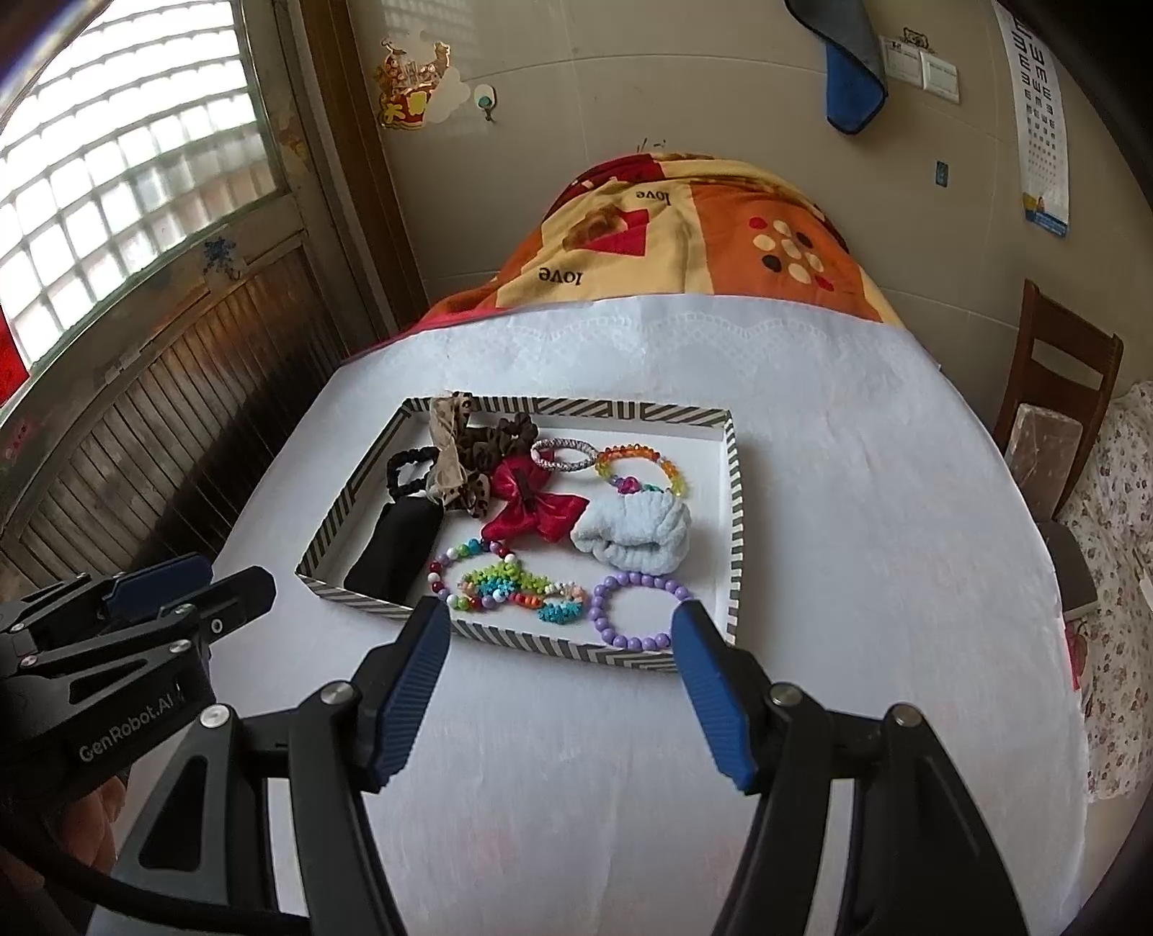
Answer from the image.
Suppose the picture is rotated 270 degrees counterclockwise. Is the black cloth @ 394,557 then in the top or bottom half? top
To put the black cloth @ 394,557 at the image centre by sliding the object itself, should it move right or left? right
